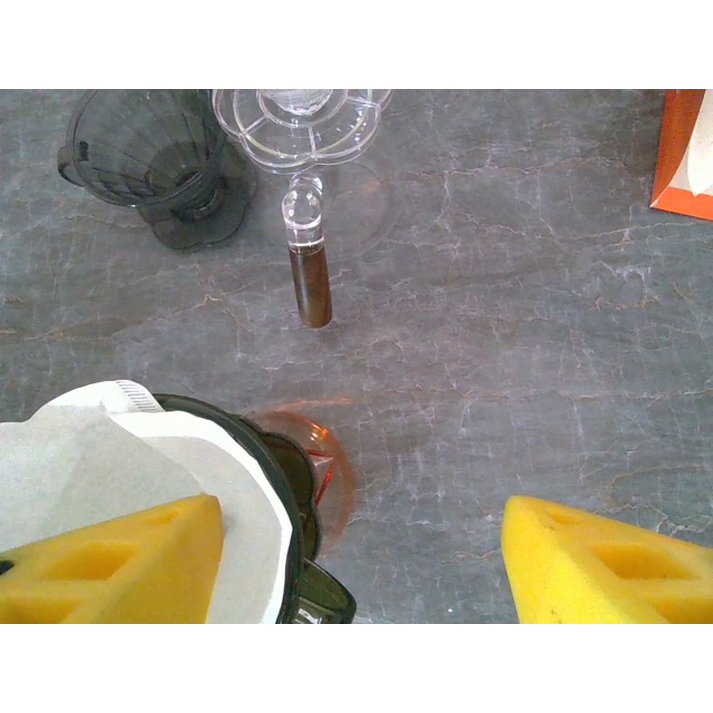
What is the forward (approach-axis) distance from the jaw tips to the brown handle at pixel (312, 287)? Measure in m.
0.184 meters.
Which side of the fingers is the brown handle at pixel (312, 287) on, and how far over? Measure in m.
Left 0.030 meters.
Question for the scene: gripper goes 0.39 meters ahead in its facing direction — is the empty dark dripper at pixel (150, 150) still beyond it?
No.
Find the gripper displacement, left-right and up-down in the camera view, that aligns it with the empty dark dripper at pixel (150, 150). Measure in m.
Left 0.156 meters / up 0.067 meters.
